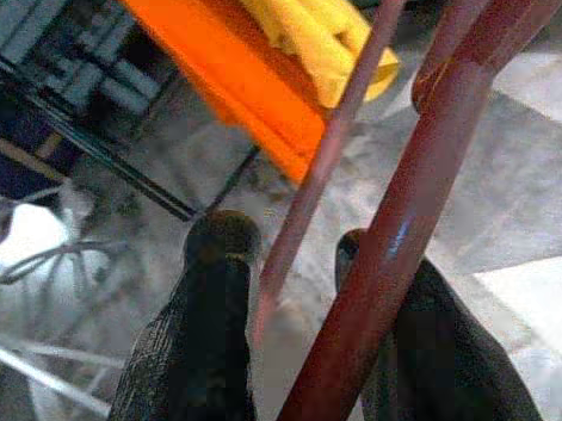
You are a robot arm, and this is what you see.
estimated depth of the spot at [368, 316]	64mm
the spot at [476, 283] camera distance	821mm
the spot at [473, 230]-the spot at [418, 341] closer to camera	the spot at [418, 341]
sensor-to-spot at [440, 162] distance	66mm
the spot at [415, 357] depth from viewpoint	62mm
depth of the spot at [438, 357]	61mm
spatial distance the spot at [418, 341] to the spot at [415, 357]	2mm
